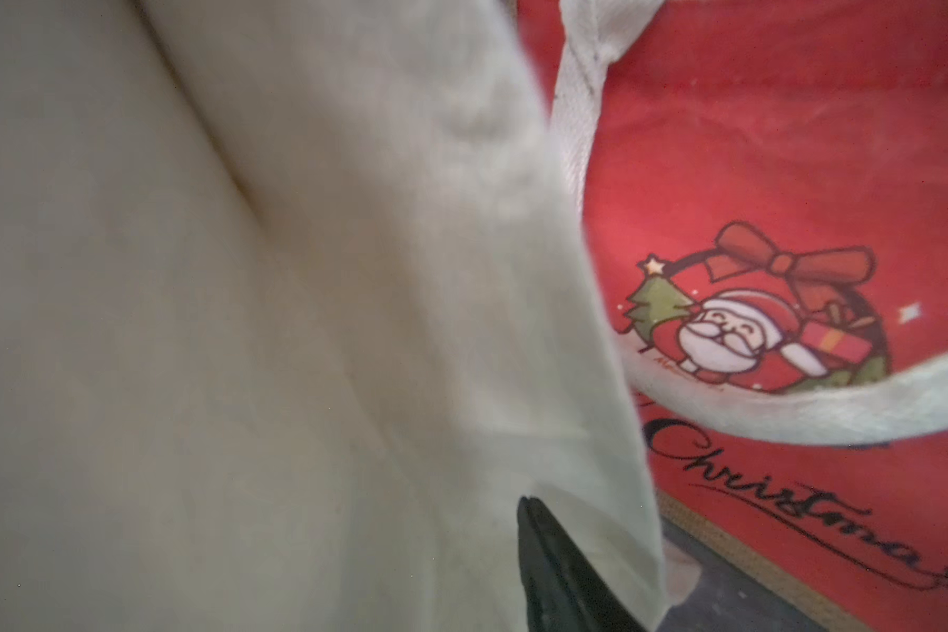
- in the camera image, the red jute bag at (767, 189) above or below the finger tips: above
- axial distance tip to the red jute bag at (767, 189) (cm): 7.0
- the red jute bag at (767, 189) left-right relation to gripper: right
